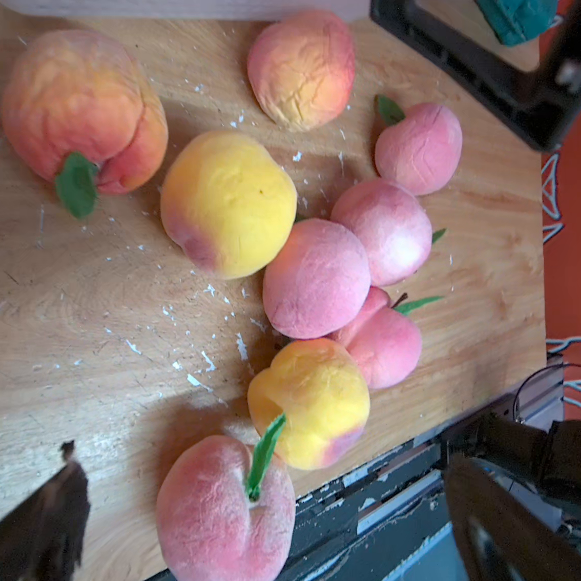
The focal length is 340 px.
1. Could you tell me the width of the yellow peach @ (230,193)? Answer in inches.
About 2.9 in.
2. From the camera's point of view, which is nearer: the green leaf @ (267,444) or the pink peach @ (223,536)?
It's the pink peach.
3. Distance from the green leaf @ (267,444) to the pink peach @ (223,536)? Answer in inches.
About 1.9 in apart.
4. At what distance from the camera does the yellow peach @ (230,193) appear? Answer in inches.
6.9 in.
